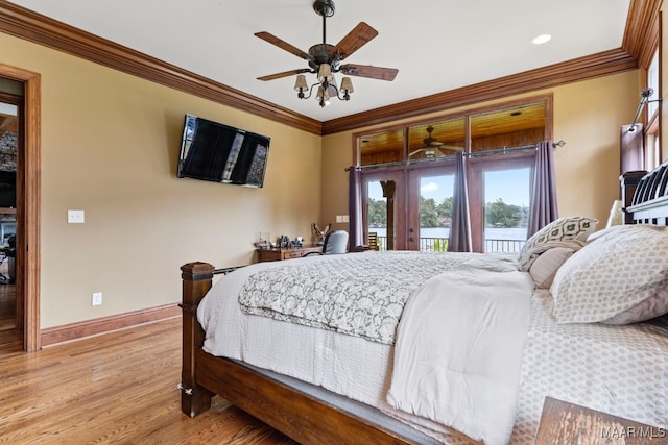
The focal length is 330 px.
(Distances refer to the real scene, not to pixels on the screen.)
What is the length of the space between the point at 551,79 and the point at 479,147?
1.02 metres

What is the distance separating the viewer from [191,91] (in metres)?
3.95

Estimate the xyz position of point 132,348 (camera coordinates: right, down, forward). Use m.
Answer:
(-1.73, 1.08, 2.86)

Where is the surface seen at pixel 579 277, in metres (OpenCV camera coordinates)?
(0.77, 0.17, 1.05)

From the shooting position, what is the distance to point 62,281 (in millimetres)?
2994

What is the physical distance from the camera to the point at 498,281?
4.23ft

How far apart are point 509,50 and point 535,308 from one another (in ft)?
10.4

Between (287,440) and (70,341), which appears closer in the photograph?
(287,440)

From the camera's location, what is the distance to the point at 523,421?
0.93 metres

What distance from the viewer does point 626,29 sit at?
2947mm

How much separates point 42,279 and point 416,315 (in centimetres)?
331

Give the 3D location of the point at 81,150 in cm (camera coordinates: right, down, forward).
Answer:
(-235, -67, 311)

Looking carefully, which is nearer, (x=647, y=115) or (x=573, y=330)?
(x=573, y=330)

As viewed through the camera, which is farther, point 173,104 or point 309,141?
point 309,141

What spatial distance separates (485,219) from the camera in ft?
13.8

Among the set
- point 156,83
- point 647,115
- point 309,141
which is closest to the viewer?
point 647,115

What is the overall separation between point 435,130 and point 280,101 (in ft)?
7.28

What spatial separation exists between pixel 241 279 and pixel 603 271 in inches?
58.5

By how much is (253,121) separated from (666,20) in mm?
4174

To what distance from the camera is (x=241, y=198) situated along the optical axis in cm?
453

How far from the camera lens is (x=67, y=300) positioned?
302 centimetres

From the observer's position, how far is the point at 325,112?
16.9ft

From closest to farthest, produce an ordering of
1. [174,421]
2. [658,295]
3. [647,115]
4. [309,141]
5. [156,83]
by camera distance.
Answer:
[658,295], [174,421], [647,115], [156,83], [309,141]
